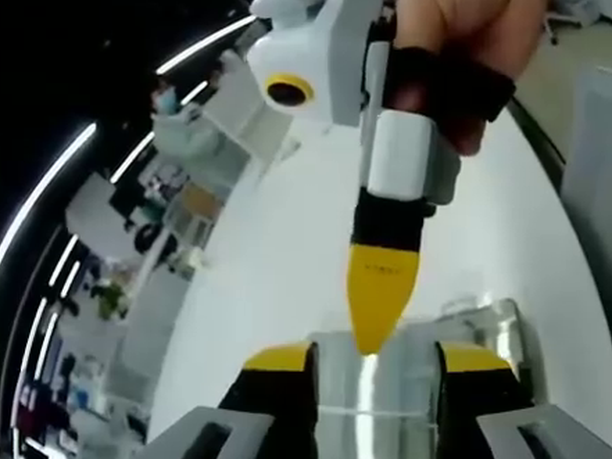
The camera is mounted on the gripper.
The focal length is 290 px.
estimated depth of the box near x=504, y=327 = 21.2 centimetres
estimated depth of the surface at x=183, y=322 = 97.9 centimetres
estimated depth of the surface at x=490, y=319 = 23.2 centimetres
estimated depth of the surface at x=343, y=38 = 11.2 centimetres
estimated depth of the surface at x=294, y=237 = 68.0 centimetres
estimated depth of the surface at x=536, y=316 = 21.4 centimetres
